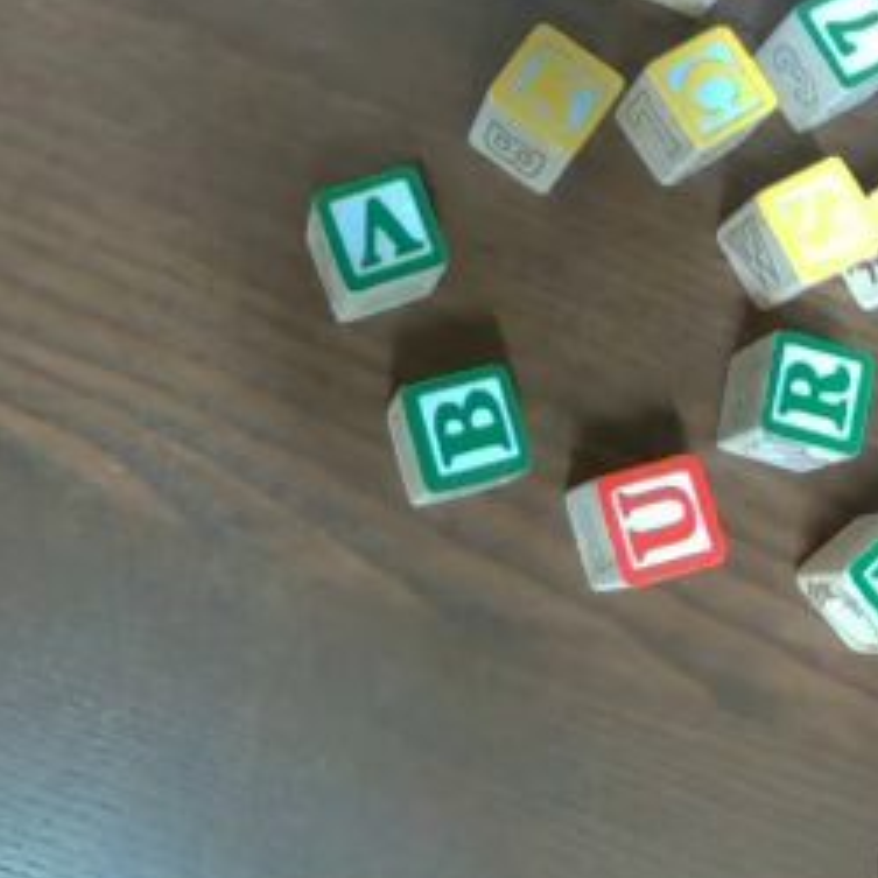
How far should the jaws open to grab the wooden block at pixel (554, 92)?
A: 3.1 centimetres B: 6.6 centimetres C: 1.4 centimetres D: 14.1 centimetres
A
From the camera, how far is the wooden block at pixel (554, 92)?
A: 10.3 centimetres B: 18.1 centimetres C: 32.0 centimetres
C
